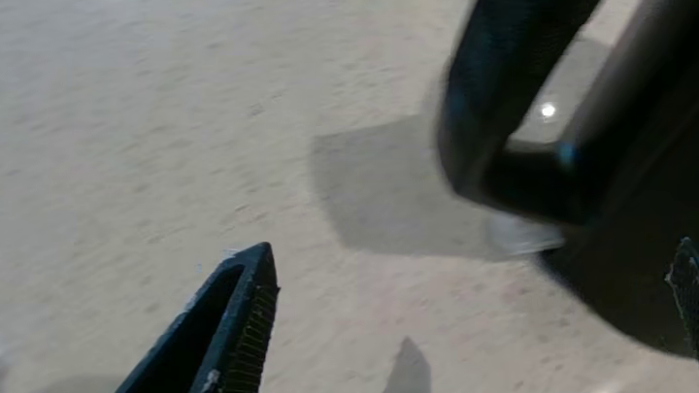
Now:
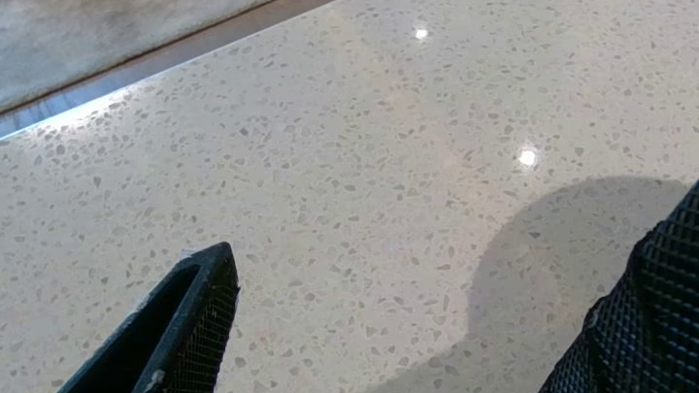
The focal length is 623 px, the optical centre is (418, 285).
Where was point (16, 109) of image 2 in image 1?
out of view
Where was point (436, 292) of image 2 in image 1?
hidden
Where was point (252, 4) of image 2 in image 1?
out of view
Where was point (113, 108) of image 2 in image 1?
out of view
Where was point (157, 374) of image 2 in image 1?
on the gripper
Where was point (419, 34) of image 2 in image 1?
out of view
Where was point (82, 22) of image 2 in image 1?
out of view
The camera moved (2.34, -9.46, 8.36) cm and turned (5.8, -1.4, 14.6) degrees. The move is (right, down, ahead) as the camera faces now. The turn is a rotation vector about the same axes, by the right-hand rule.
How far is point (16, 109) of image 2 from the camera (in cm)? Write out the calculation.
Match in image 1: out of view, so can't triangulate
Depth by eye ≈ 133.6 cm
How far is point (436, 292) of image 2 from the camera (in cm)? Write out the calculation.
Match in image 1: hidden, so can't triangulate
Depth by eye ≈ 22.9 cm
